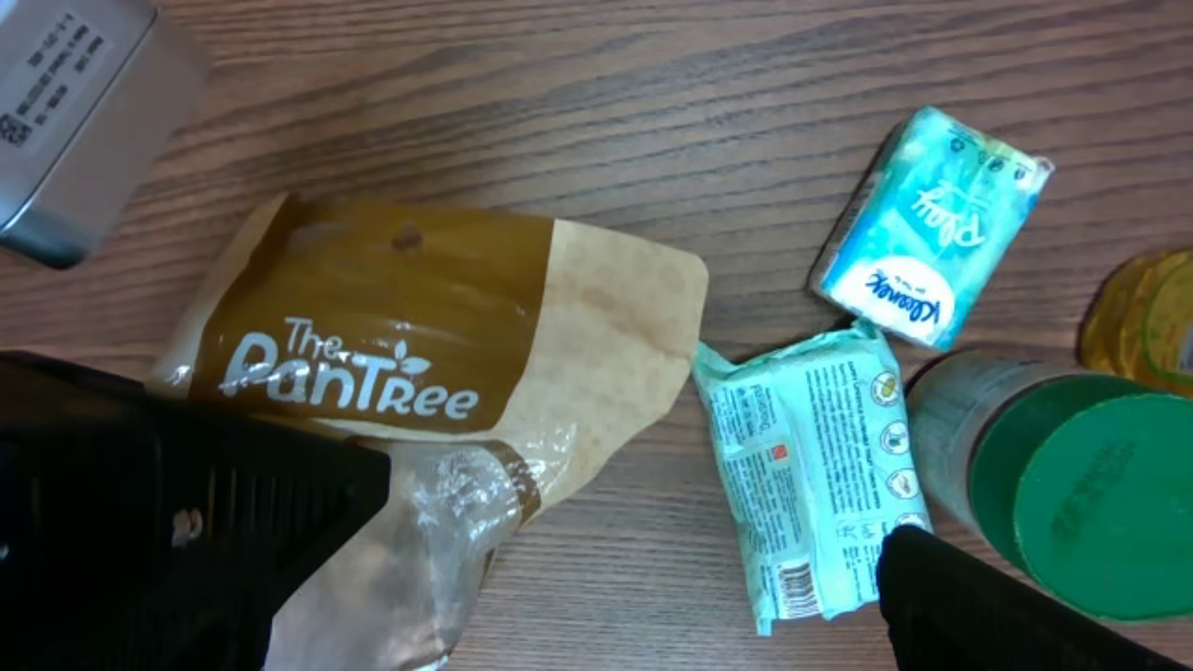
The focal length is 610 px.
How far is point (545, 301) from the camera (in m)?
0.154
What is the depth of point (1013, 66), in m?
0.229
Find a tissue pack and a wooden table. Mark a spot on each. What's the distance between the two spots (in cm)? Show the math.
Tissue pack: at (927, 224), depth ≈ 21.3 cm
Wooden table: at (616, 112), depth ≈ 24.4 cm
Gap in the image plane ≈ 12.0 cm
Depth gap = 24.4 − 21.3 = 3.1 cm
Straight-line distance = √(gap in the image plane² + depth gap²) = √(12.0² + 3.1²) = 12.4 cm
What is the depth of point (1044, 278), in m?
0.236
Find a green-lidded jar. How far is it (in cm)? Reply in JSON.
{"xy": [1082, 492], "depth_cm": 16.4}
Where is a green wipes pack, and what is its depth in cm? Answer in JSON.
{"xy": [811, 468], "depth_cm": 22.9}
